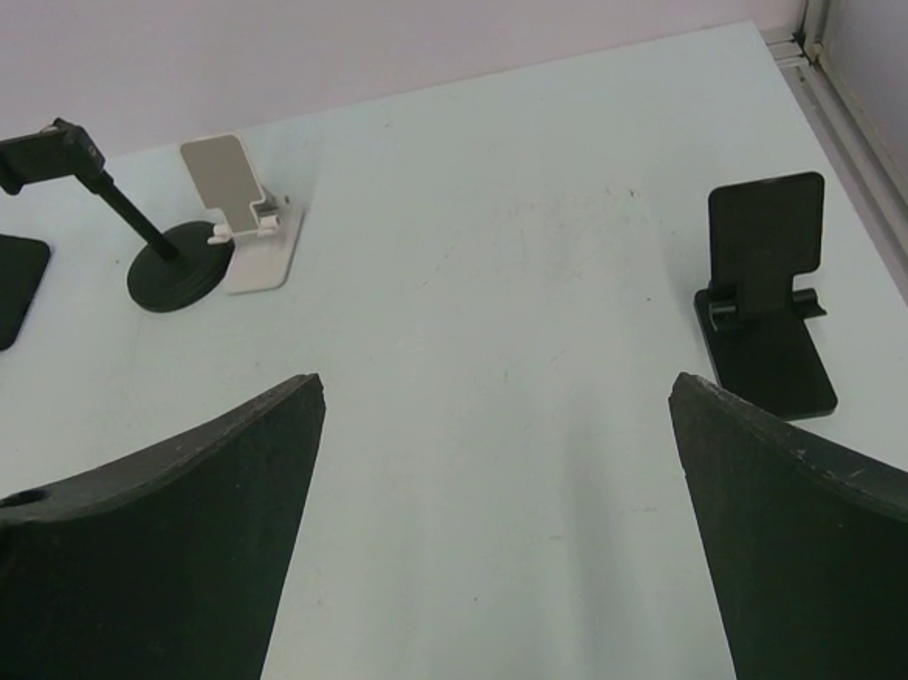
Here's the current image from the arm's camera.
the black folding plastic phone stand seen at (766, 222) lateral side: right
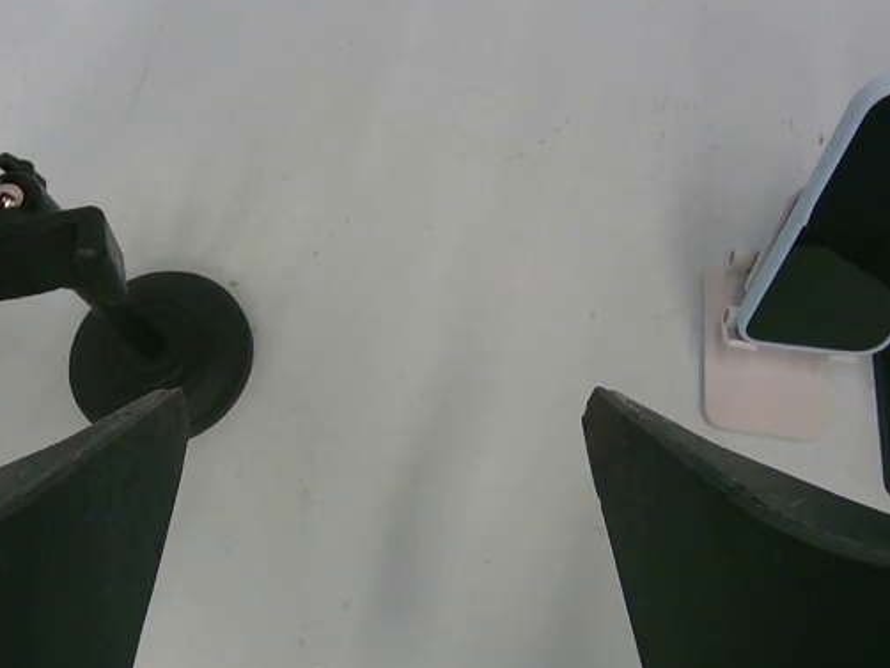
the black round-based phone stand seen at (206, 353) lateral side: left
